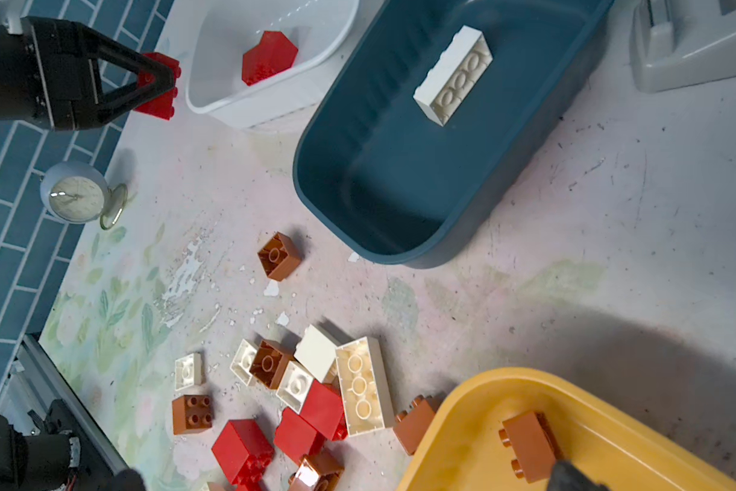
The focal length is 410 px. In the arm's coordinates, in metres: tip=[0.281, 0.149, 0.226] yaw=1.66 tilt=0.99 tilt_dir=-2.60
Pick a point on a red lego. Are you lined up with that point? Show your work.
Red lego: pixel (242, 449)
Spot straight below the gripper: (509, 451)
Gap right in the picture ≈ -0.219 m
Gap up in the picture ≈ -0.002 m
Picture right, in the arm's axes = (cos(yaw), sin(yaw)) = (cos(1.66), sin(1.66)) = (-0.089, 0.996)
Picture up, in the arm's axes = (-sin(yaw), cos(yaw)) = (-0.996, -0.089)
Move = gap right × picture right + gap up × picture up = -0.219 × (-0.089, 0.996) + (-0.002) × (-0.996, -0.089) = (0.021, -0.218) m
New position = tip + move = (0.281, 0.149) + (0.021, -0.218) = (0.302, -0.069) m
Length of the move = √(0.021² + (-0.218)²) = 0.219 m
Lined up (within 0.02 m)? 0.219 ≥ 0.02, so no
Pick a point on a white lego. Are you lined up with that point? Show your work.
White lego: pixel (463, 62)
Spot straight below the gripper: (509, 451)
Gap right in the picture ≈ 0.008 m (measured parallel to the ground, though from here the point appears left of the landing spot)
Gap up in the picture ≈ 0.262 m
Picture right, in the arm's axes = (cos(yaw), sin(yaw)) = (cos(1.66), sin(1.66)) = (-0.089, 0.996)
Picture up, in the arm's axes = (-sin(yaw), cos(yaw)) = (-0.996, -0.089)
Move = gap right × picture right + gap up × picture up = 0.008 × (-0.089, 0.996) + 0.262 × (-0.996, -0.089) = (-0.262, -0.015) m
New position = tip + move = (0.281, 0.149) + (-0.262, -0.015) = (0.019, 0.134) m
Length of the move = √((-0.262)² + (-0.015)²) = 0.262 m
Lined up (within 0.02 m)? 0.262 ≥ 0.02, so no
